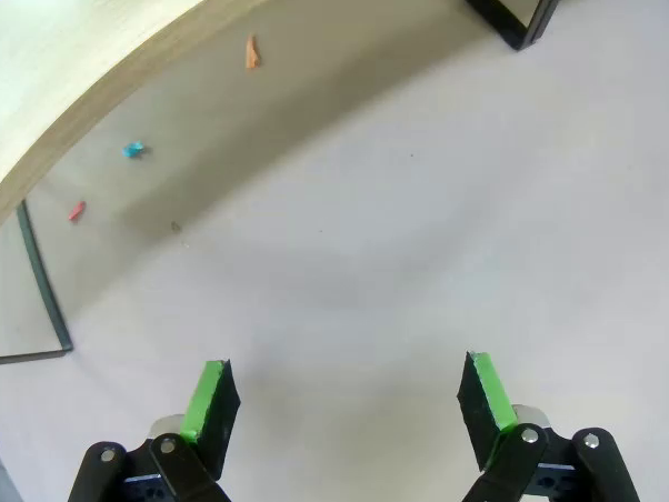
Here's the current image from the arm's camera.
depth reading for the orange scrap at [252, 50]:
0.267 m.
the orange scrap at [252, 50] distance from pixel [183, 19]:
0.191 m.
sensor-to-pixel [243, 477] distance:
0.239 m.
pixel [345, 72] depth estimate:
0.255 m.
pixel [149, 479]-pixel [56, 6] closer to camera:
Pixel [149, 479].
